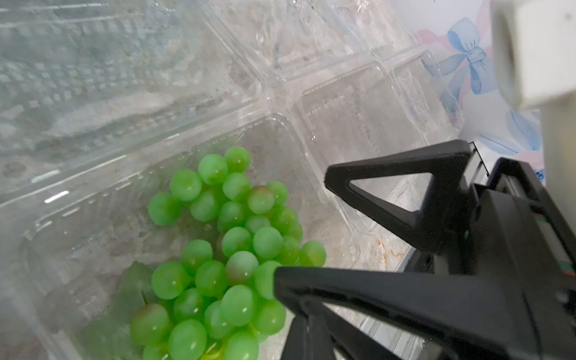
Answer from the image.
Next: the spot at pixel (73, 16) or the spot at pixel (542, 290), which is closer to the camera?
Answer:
spot at pixel (542, 290)
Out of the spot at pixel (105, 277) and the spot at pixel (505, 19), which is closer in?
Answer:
spot at pixel (505, 19)
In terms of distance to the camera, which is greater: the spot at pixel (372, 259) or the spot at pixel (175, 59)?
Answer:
spot at pixel (372, 259)
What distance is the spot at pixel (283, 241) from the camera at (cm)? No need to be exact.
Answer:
17
